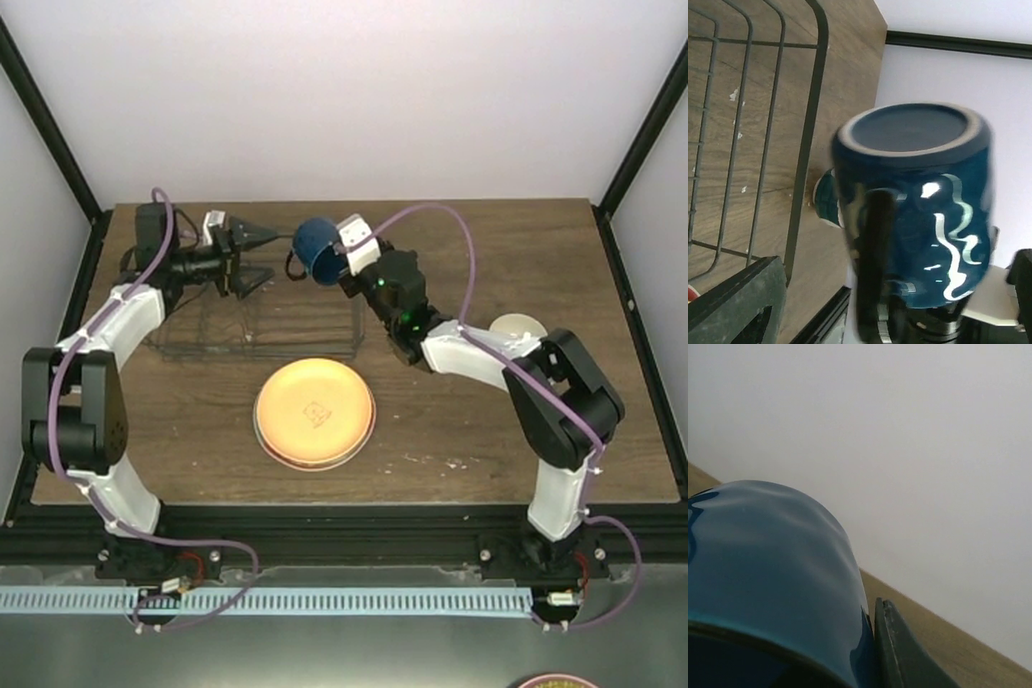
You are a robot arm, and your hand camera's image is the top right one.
What is the remaining forward travel for the fingers to reach the dish rack near (813, 115) (mm)? A rough figure will do. Leave out the unit. Answer: 174
Calculate the gripper-frame translation, excluding approach, that aligns the gripper with the dark blue mug near (915, 206). Use mm. A rough figure will do. Leave out the unit. Positive means left and up. Answer: (-6, 3)
Is the dish rack near (813, 115) left or right of the robot hand? Answer: left
Along the direction of approach, how far does the dark blue mug near (915, 206) lie ahead of the tips (mm)? A rough figure will do. Leave out the unit. Answer: 33
